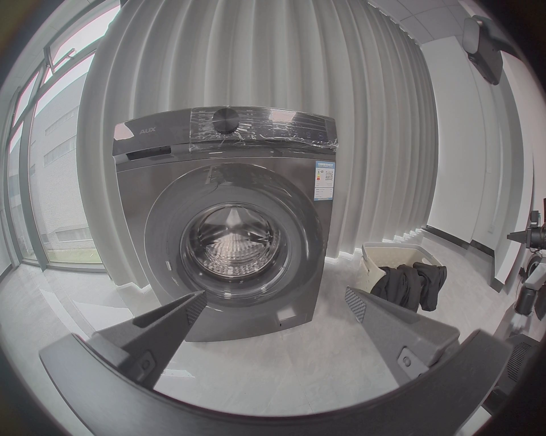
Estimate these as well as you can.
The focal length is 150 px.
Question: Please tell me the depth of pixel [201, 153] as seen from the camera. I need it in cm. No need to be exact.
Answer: 29

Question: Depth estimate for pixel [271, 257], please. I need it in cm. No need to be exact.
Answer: 46

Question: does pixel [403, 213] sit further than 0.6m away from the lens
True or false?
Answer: true

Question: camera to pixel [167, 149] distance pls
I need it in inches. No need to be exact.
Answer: 11

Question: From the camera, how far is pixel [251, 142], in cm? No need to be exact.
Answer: 31

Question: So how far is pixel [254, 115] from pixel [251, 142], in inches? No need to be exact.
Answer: 3

